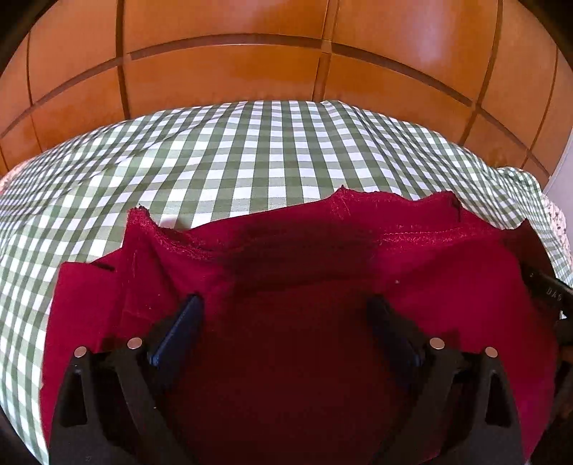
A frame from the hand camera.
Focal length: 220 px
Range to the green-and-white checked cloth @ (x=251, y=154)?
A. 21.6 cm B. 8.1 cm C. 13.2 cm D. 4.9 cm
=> A
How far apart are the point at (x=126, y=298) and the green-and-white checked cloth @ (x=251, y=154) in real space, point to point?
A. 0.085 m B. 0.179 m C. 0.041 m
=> B
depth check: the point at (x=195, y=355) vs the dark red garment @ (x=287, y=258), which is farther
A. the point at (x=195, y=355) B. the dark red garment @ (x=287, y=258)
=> B
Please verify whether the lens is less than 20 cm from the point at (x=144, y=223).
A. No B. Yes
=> B
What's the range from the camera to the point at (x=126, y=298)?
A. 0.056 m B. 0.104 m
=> B
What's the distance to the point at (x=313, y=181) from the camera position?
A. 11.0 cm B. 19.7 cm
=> B
